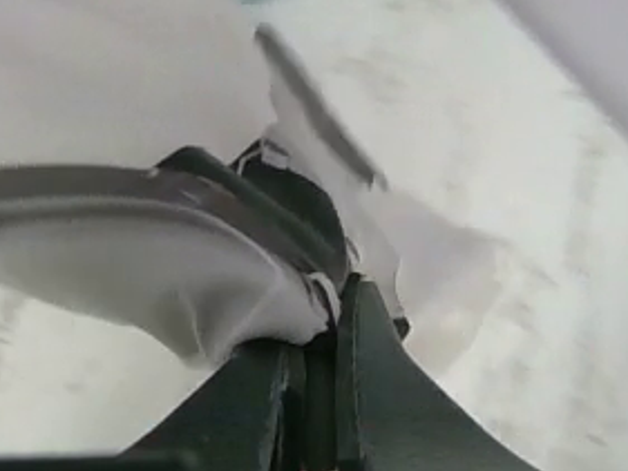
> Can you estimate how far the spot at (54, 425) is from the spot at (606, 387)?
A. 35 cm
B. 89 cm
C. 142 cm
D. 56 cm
A.
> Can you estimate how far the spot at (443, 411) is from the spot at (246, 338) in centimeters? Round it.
4 cm
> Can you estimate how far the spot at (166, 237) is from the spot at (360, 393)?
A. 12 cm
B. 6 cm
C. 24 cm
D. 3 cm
D.
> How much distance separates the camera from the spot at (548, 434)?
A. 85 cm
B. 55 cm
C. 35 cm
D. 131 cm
B.
